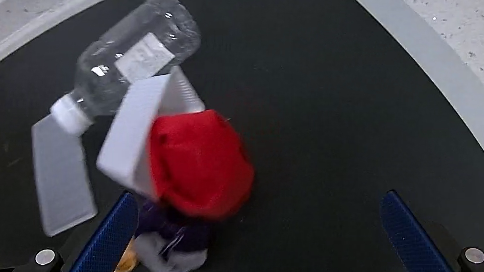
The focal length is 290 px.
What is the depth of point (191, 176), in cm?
14.6
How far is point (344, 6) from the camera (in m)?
0.27
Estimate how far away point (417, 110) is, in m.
0.20
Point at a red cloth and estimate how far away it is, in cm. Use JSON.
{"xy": [203, 172], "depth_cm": 14.5}
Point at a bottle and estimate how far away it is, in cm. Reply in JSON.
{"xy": [157, 35], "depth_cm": 19.8}
